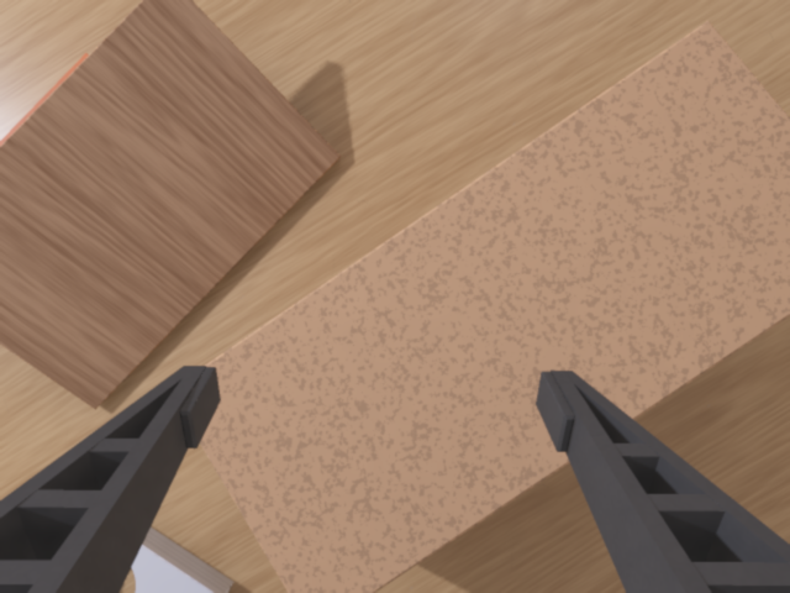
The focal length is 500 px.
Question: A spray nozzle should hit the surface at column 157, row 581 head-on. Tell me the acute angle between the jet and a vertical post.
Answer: 0 degrees

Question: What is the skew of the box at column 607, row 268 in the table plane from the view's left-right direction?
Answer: 34 degrees

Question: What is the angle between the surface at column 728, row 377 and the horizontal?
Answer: 0 degrees

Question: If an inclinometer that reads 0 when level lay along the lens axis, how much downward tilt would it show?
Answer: 83 degrees

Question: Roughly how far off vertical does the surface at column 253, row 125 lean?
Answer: 65 degrees

